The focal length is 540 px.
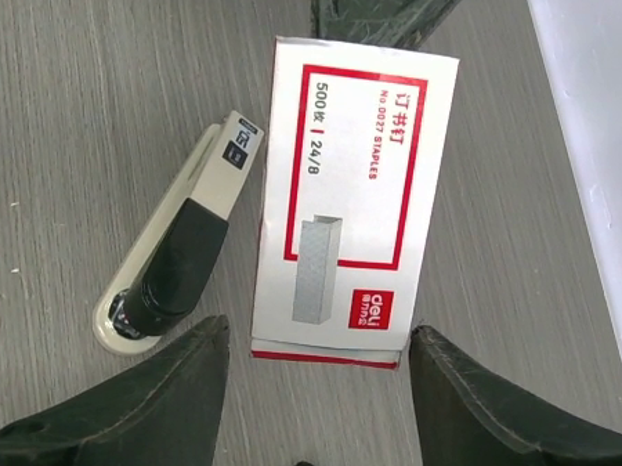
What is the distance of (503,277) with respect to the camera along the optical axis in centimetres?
46.8

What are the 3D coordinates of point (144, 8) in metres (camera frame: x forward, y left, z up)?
(0.353, 0.105, 0.141)

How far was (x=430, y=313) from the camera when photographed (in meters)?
0.409

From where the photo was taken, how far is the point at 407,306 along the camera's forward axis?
0.127 meters

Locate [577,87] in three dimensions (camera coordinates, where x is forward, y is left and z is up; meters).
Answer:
(0.619, -0.305, 0.166)

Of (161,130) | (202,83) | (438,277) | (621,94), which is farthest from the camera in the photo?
(621,94)

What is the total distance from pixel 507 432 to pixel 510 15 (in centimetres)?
61.7

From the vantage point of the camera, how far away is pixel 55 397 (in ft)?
0.860

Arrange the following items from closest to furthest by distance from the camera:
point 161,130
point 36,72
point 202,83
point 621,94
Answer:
point 36,72
point 161,130
point 202,83
point 621,94

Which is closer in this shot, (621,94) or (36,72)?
(36,72)

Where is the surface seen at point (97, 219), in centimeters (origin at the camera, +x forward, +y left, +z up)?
(29.9, 11.6, 0.7)

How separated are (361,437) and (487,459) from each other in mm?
287

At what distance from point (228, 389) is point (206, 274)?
0.089 m

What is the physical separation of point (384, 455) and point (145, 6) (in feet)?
1.084

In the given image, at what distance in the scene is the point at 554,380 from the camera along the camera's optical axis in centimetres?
46.6

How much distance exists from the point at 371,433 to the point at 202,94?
24.8cm

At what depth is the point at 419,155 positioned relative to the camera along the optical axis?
0.120 meters

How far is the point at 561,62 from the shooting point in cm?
63.0

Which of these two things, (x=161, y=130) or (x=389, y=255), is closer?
(x=389, y=255)

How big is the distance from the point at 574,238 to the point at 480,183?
142 millimetres

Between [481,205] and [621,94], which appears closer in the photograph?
[481,205]

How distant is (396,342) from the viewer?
129 mm

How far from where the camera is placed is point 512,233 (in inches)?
19.34
